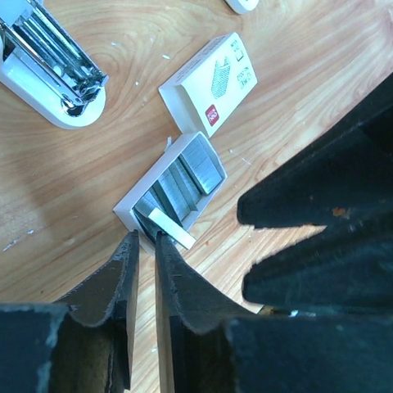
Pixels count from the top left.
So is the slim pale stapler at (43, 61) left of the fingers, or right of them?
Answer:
left
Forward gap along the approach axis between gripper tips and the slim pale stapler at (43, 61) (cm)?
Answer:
2.9 cm
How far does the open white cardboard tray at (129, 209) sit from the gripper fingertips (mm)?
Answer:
16 mm
